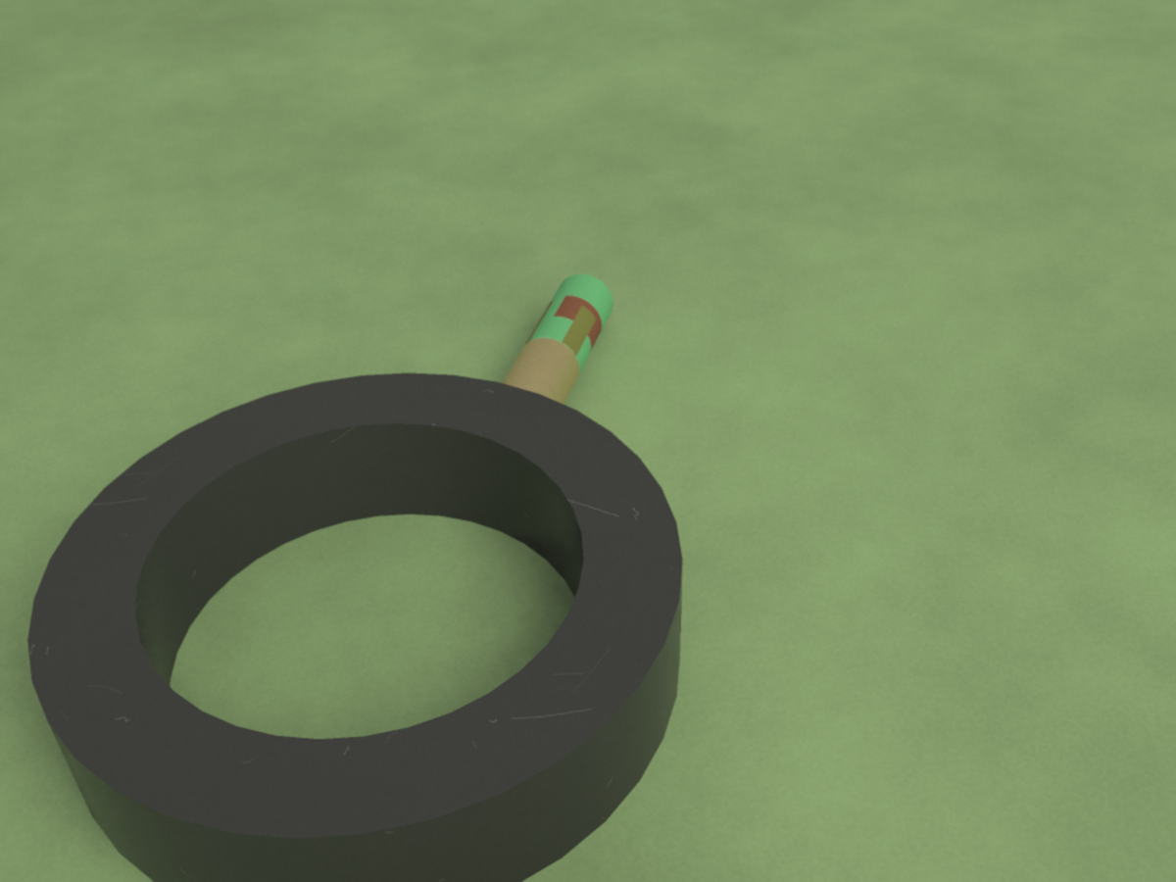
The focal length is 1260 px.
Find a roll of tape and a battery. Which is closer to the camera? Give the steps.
Roll of tape: pixel (393, 788), depth ≈ 17.9 cm
Battery: pixel (563, 338), depth ≈ 28.5 cm
Comparison: 17.9 < 28.5
Closer to the camera: roll of tape
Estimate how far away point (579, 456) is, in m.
0.236
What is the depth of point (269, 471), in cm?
24.3
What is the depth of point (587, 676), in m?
0.194
